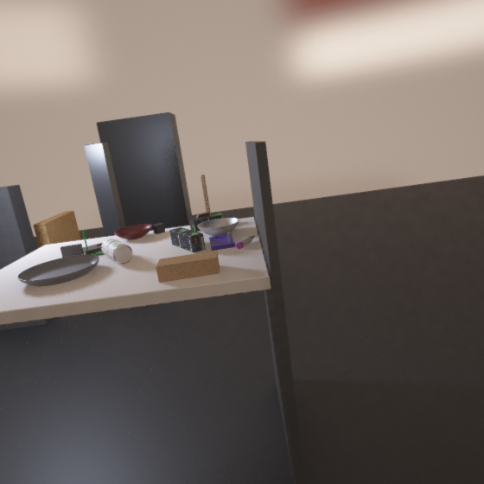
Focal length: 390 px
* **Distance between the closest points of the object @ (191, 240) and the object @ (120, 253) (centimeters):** 13.8
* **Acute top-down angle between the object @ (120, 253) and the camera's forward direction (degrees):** 31
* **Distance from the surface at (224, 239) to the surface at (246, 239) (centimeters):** 8.2
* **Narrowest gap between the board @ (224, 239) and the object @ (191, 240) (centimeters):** 1.6
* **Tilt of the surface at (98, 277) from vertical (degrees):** 90
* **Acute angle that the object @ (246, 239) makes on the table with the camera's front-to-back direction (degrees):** 30
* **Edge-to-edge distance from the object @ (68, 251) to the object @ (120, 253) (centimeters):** 11.3
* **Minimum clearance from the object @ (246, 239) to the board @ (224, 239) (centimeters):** 1.3
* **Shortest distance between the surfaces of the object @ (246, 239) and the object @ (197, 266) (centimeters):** 12.5
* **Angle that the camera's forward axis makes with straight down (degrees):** 75
